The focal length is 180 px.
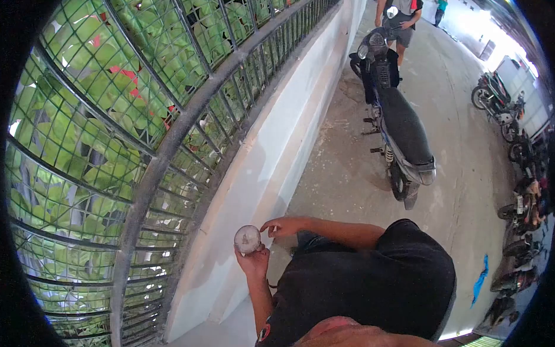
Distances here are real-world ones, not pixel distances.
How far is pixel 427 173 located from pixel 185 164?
1138 mm

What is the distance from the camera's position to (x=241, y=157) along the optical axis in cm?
60.7

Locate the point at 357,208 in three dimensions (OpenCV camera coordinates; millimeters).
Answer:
(703, 312, 1466)

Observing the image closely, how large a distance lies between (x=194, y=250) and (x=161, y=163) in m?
0.331

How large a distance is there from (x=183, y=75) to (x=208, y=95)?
7.6cm

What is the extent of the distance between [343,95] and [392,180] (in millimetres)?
1107

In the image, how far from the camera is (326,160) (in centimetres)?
165.7

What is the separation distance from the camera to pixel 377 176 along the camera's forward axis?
152.9 cm

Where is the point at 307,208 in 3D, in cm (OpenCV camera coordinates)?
(26.4, 31.0, 155.2)

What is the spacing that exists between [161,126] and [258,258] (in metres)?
0.455

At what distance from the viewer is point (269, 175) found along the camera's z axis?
36.69 inches

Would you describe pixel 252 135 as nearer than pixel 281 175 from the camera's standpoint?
Yes

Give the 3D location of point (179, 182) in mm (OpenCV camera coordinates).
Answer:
(-270, 26, 449)

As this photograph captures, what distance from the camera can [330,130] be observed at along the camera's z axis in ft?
5.758

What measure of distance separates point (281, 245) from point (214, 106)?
129.7 cm

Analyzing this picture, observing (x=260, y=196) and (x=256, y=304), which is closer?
(x=256, y=304)

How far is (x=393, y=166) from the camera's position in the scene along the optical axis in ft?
4.075

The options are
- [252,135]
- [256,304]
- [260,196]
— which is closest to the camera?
[256,304]

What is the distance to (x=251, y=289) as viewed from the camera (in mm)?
463

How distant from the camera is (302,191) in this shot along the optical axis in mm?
1598

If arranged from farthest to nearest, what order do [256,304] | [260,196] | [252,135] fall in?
[260,196] > [252,135] > [256,304]

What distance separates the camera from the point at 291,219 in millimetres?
567
